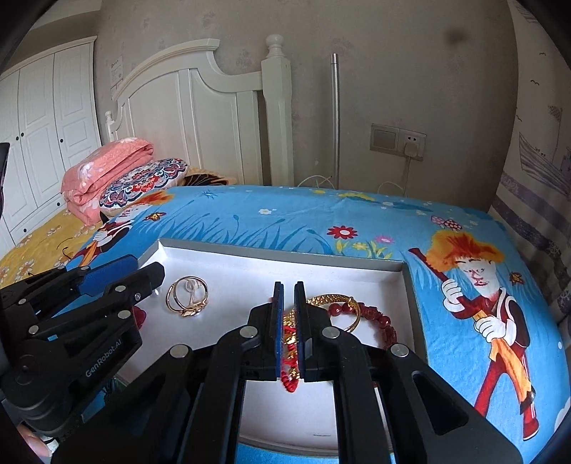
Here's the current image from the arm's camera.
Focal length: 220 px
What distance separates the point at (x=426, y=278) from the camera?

Estimated at 8.5 inches.

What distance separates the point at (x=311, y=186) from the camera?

Estimated at 31.2 inches.

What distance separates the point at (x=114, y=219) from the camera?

Estimated at 14.2 inches.

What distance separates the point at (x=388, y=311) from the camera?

Estimated at 7.1 inches.

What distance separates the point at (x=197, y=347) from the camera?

Estimated at 6.5 inches.

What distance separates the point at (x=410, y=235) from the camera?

Estimated at 11.2 inches.

